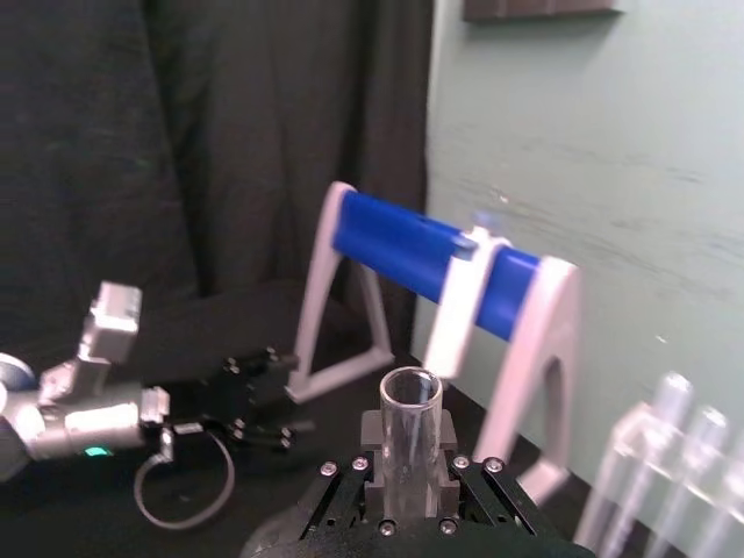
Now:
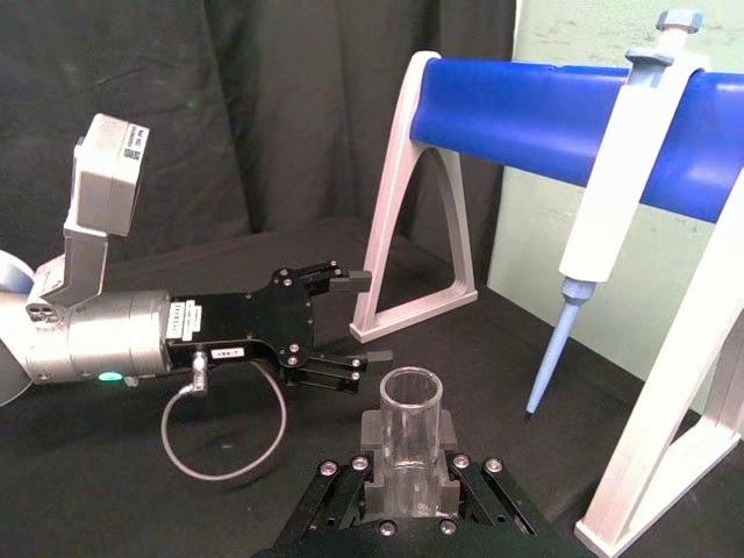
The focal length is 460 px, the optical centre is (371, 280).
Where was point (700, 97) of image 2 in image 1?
[502, 262]
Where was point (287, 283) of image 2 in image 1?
[235, 370]
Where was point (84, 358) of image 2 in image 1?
[79, 440]
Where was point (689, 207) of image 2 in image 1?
[498, 331]
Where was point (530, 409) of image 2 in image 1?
hidden
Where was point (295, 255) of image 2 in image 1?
[241, 318]
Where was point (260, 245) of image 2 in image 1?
[209, 310]
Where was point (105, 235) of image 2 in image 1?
[108, 362]
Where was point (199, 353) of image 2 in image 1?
[166, 430]
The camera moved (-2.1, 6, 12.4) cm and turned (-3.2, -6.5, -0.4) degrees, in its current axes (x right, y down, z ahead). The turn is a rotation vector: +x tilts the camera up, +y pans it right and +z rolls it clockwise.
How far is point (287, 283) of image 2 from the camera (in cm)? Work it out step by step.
Match in image 1: (235, 370)
Lens distortion: small
Without the rotation = (235, 370) rotated by (3.2, 6.5, 0.4) degrees = (291, 341)
Parallax in y = 341 - 283 = 58 px
Pixels from centre = 341 - 280 = 61 px
Depth = (focal length * move down - pixels from centre * move ahead) / parallax = (460 * 6 - 61 * 12.4) / 58 = (2760 - 756.4) / 58 = 2003.6 / 58 = 34.5 cm
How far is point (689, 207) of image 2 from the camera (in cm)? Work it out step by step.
Match in image 1: (498, 331)
Lens distortion: small
Without the rotation = (498, 331) rotated by (3.2, 6.5, 0.4) degrees = (555, 308)
Parallax in x = 555 - 689 = -134 px
Pixels from centre = 555 - 371 = 184 px
Depth = (focal length * move right - pixels from centre * move ahead) / parallax = (460 * (-2.1) - 184 * 12.4) / (-134) = (-966 - 2281.6) / (-134) = -3247.6 / (-134) = 24.2 cm
